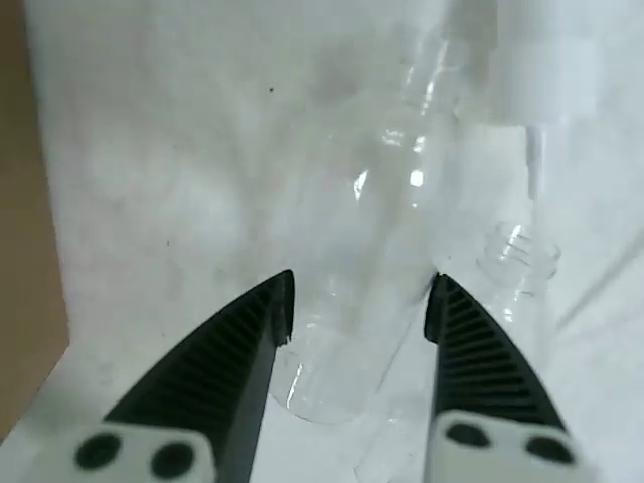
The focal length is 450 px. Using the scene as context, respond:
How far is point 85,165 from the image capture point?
146 mm

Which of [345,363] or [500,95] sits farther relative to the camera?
[345,363]

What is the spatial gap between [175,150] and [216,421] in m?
0.09

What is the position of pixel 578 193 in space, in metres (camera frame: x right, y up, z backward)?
(0.074, 0.015, -0.137)

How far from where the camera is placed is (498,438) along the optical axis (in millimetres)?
78

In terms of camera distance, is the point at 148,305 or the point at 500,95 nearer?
the point at 500,95

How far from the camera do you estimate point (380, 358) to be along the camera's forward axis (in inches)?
7.06

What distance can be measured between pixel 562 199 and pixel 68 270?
17.1 centimetres

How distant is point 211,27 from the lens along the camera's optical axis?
0.392 ft

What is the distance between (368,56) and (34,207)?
4.50 inches

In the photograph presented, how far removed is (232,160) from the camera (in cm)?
14.0

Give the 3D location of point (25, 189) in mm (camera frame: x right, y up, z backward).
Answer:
(-94, 16, -140)

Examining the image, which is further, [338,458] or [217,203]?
[338,458]

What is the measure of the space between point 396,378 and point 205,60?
13.6cm

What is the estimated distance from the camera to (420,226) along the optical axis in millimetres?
148

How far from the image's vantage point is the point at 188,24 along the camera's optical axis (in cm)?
12.0

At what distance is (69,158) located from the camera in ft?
0.47

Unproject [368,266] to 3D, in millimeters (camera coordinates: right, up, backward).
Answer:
(13, -8, -157)

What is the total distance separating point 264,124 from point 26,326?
0.341 ft

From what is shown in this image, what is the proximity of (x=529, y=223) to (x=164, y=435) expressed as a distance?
0.390 ft

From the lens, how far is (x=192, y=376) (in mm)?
94
